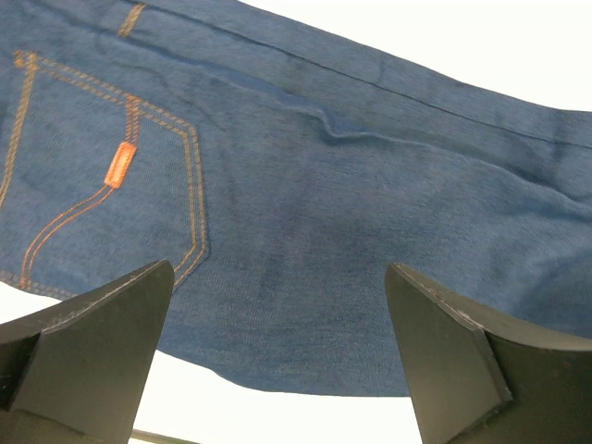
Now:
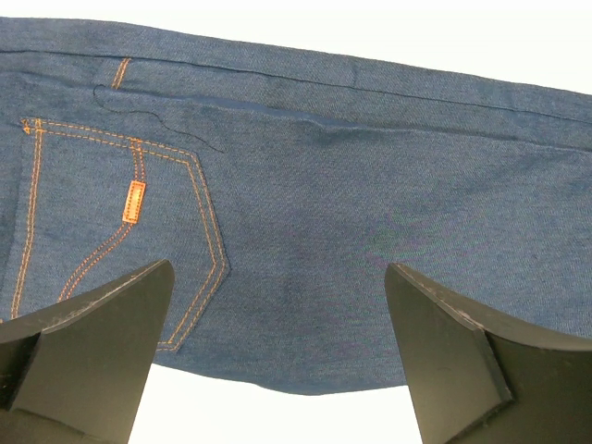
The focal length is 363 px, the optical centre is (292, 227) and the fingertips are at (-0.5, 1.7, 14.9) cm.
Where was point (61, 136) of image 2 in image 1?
[54, 77]
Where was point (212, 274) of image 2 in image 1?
[189, 255]
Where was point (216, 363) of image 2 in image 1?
[179, 345]
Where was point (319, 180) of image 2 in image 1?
[317, 180]
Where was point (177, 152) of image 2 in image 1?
[175, 120]
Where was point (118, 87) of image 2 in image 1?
[126, 35]
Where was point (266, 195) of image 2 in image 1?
[261, 185]
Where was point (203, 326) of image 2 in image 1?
[171, 306]
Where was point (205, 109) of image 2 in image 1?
[215, 81]
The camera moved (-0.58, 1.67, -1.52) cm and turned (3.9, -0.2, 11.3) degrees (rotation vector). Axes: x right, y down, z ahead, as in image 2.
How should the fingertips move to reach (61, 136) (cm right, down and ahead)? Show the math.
In image 1: (54, 77)
Lens distortion: small
Corrected for the turn = (54, 77) rotated by (-3.9, 0.2, -11.3) degrees = (39, 153)
Parallax in x = 39 − 61 = -22 px
Pixels from centre = 39 − 292 = -253 px
Depth = (focal length × move right − pixels from centre × move ahead) / parallax = (363 × (-0.58) − (-253) × (-1.52)) / (-22) = (-210.54 − 384.56) / (-22) = -595.1 / (-22) = 27.1 cm
Right of the camera ≈ -17.5 cm
Down from the camera ≈ -6.9 cm
From the fingertips = (right, down, depth) − fingertips = (-17.5, -6.9, 27.1) − (-0.5, 1.7, 14.9) = (-17.0, -8.6, 12.2) cm
Would the fingertips close on that exact spot? no
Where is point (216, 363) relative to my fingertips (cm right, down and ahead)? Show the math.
In image 1: (179, 345)
Lens distortion: small
Corrected for the turn = (179, 345) rotated by (-3.9, 0.2, -11.3) degrees = (206, 393)
Parallax in y = 393 − 363 = 30 px
Pixels from centre = 393 − 227 = 166 px
Depth = (focal length × move down − pixels from centre × move ahead) / parallax = (363 × 1.67 − 166 × (-1.52)) / 30 = (606.21 − (-252.32)) / 30 = 858.53 / 30 = 28.6 cm
Right of the camera = (x − centre x) × depth / focal length = (216 − 292) × 28.6 / 363 = -6.0 cm
Down from the camera = (y − centre y) × depth / focal length = (363 − 227) × 28.6 / 363 = 10.7 cm
From the fingertips = (right, down, depth) − fingertips = (-6.0, 10.7, 28.6) − (-0.5, 1.7, 14.9) = (-5.5, 9.0, 13.7) cm
Would the fingertips close on that exact spot? no
